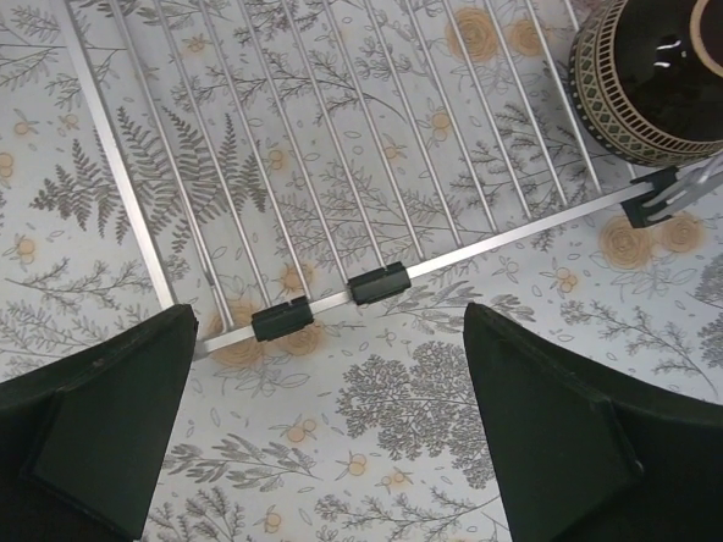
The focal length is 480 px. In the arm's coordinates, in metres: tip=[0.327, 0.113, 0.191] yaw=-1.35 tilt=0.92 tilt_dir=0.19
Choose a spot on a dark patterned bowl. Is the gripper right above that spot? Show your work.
Dark patterned bowl: at (645, 68)
Where the gripper would land: (323, 300)
Offset right in the picture ~ 0.166 m
Offset up in the picture ~ 0.120 m
Picture right, in the arm's axes = (cos(yaw), sin(yaw)) = (cos(-1.35), sin(-1.35)) = (0.219, -0.976)
Picture up, in the arm's axes = (-sin(yaw), cos(yaw)) = (0.976, 0.219)
Move = offset right * picture right + offset up * picture up = 0.166 * (0.219, -0.976) + 0.120 * (0.976, 0.219) = (0.153, -0.136) m
Target = tip + move = (0.327, 0.113) + (0.153, -0.136) = (0.480, -0.023) m
Length of the move = sqrt(0.153**2 + (-0.136)**2) = 0.205 m
Lined up (within 0.02 m)? 0.205 >= 0.02, so no
